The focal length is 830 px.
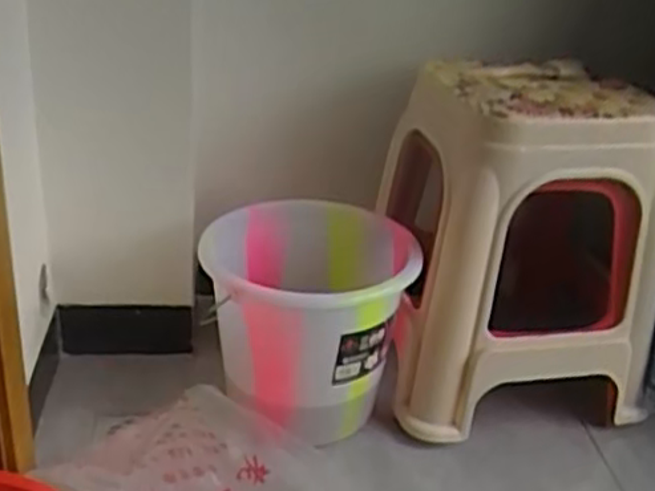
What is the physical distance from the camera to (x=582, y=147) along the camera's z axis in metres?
1.062

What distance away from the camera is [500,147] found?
104.2cm

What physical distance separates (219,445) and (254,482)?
6.8 centimetres

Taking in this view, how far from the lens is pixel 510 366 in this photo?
113.1 centimetres

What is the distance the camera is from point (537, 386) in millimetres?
1218

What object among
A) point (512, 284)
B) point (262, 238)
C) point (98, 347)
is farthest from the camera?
point (512, 284)

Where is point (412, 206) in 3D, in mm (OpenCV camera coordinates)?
(143, -66, 1405)

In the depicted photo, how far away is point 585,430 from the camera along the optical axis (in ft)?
4.000

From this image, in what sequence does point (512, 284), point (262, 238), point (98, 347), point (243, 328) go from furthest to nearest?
point (512, 284) → point (98, 347) → point (262, 238) → point (243, 328)

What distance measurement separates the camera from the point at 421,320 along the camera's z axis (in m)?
1.184

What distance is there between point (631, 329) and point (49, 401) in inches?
34.30

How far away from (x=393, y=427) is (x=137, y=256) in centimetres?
45.8

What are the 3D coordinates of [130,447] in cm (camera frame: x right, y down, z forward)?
(-23.9, 24.6, 100.5)

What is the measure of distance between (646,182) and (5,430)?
864mm

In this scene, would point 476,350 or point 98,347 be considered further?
point 98,347

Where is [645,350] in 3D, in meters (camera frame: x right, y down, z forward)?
(0.451, 0.150, 1.195)

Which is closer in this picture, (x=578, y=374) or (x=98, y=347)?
(x=578, y=374)

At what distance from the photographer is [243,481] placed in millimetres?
1015

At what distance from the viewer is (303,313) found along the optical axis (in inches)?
40.71

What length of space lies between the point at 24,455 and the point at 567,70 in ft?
2.924

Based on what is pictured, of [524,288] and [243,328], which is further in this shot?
[524,288]

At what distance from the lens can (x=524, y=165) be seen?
1053mm

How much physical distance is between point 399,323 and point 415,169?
0.272 meters
